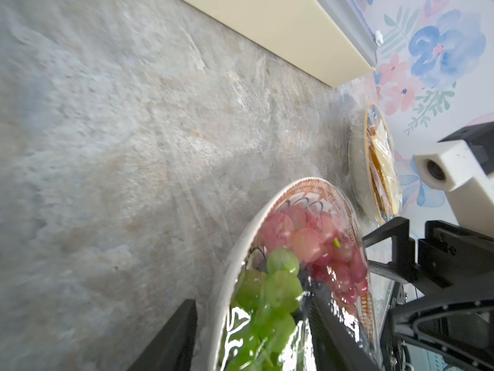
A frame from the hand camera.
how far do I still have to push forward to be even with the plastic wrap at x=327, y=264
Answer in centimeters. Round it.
4
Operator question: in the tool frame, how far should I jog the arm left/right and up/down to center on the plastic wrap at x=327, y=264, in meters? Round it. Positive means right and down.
[+0.05, +0.02]
